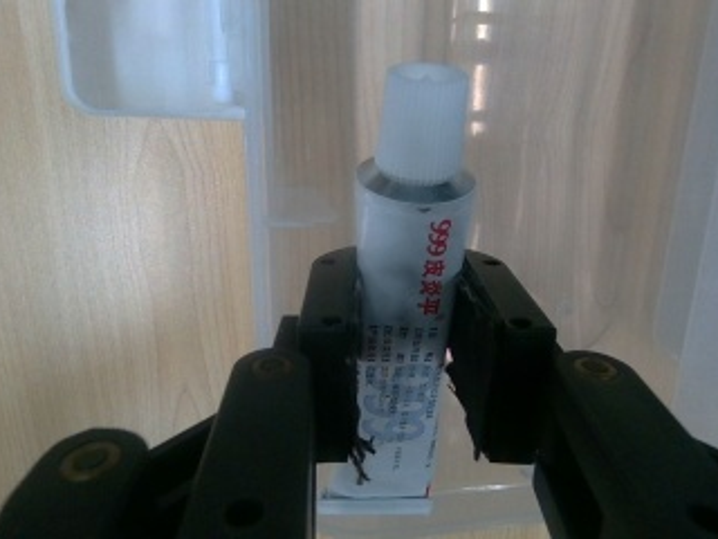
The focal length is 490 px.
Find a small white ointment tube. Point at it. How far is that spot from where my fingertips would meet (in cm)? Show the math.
Where the fingertips would meet: at (394, 297), depth ~ 11.2 cm
Small white ointment tube: at (416, 259), depth ~ 8.7 cm
Ahead = object depth - fingertip depth = 8.7 - 11.2 = -2.5 cm
Right of the fingertips ~ 0.2 cm
Down from the fingertips ~ -0.8 cm
Straight-line distance = sqrt(ahead**2 + right**2 + down**2) = sqrt((-2.5)**2 + 0.2**2 + (-0.8)**2) = 2.6 cm
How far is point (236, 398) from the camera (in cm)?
6.4
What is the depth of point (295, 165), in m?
0.220
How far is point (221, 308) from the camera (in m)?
0.233
